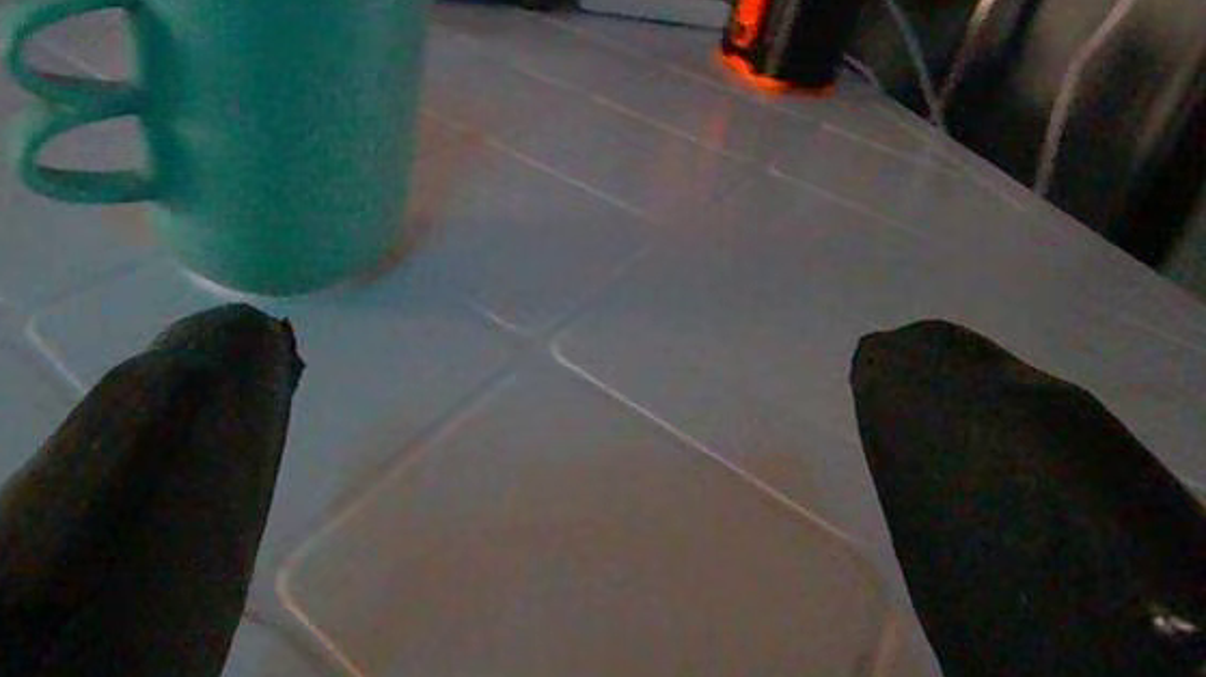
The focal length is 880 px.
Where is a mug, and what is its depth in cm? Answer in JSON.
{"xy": [268, 89], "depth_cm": 20.6}
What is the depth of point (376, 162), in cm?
23.3
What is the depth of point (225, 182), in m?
0.219
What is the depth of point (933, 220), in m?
0.390
